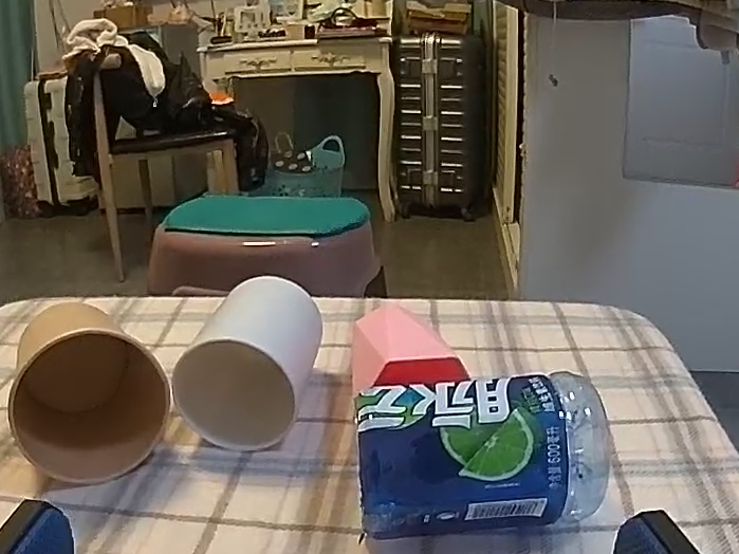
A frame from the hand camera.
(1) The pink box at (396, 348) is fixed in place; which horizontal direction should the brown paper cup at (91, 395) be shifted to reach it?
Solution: right
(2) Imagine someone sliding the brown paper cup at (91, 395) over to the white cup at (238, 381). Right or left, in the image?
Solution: right
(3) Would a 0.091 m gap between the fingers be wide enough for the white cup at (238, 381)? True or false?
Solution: True
